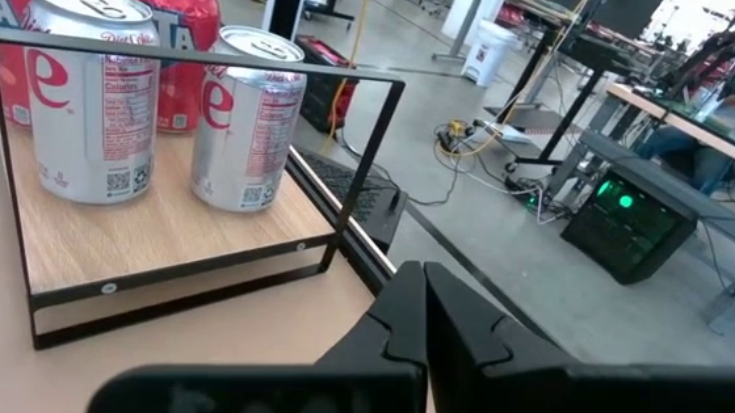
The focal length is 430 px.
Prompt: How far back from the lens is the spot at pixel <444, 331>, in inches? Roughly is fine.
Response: 3 inches

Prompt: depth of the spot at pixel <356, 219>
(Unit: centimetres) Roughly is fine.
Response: 98 centimetres

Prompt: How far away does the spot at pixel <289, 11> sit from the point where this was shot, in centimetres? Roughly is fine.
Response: 211 centimetres

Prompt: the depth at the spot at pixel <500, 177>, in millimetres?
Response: 3128 millimetres

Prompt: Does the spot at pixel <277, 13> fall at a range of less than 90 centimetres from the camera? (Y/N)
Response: N

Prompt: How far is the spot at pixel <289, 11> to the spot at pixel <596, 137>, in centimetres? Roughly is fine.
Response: 190 centimetres

